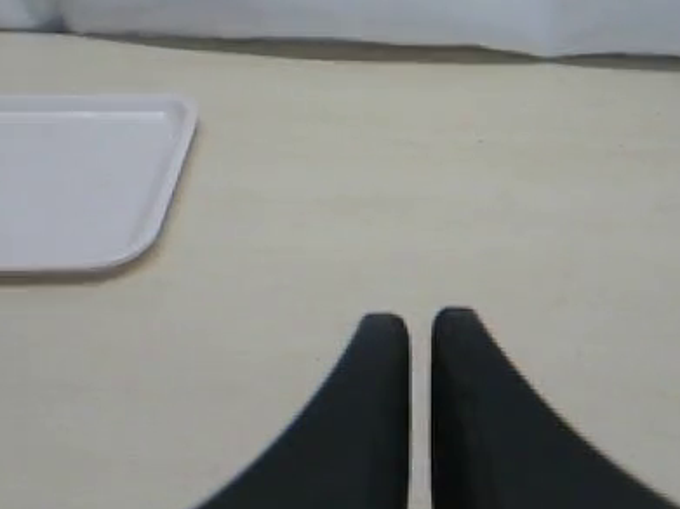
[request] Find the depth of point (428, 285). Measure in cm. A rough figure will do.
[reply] Somewhere near 45 centimetres.
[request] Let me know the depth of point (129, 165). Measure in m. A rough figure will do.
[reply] Depth: 0.55 metres.
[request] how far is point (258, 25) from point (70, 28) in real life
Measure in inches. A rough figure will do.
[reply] Just about 7 inches.
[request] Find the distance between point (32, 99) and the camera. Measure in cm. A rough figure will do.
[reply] The depth is 61 centimetres.
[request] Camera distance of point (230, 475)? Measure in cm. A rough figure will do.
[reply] I'd estimate 36 centimetres.
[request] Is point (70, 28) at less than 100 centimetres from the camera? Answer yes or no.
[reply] Yes
